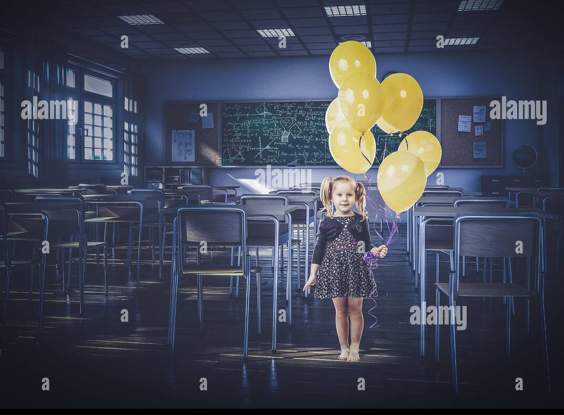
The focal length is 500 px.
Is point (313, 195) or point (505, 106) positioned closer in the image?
point (313, 195)

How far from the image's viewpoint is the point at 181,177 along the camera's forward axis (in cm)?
949

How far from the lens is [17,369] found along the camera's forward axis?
7.51 ft

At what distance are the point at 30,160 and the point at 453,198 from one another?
555 cm

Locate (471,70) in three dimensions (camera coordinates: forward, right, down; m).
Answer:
(8.78, 3.35, -2.43)

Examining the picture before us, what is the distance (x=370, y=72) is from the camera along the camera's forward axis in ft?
13.4

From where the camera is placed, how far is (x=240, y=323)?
3.08 m

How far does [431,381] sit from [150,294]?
234 cm

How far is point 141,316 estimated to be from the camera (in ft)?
10.6

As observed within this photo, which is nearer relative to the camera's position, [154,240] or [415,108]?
[415,108]

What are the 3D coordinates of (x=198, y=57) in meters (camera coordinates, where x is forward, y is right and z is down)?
(9.34, -1.58, -2.82)

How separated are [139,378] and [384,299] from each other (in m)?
2.01

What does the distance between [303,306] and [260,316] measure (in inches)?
27.8

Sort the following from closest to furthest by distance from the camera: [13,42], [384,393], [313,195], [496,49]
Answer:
[384,393] < [313,195] < [13,42] < [496,49]

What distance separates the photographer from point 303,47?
338 inches

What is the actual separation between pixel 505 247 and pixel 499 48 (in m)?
7.57

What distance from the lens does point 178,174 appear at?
9507mm

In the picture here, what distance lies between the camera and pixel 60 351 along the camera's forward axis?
2549 millimetres

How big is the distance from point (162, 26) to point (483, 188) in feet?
19.5

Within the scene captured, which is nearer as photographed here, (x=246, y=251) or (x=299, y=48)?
(x=246, y=251)

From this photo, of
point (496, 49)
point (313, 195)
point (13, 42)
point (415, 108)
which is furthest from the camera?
point (496, 49)

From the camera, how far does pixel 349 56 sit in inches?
157

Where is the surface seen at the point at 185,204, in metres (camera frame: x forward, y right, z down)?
(4.95, -0.96, -0.03)
